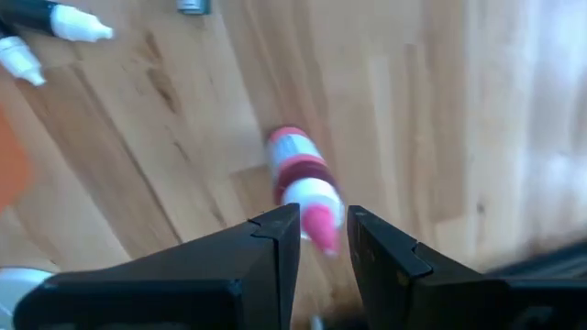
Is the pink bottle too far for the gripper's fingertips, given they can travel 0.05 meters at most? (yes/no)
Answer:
no
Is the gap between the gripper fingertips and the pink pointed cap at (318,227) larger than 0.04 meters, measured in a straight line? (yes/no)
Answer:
no
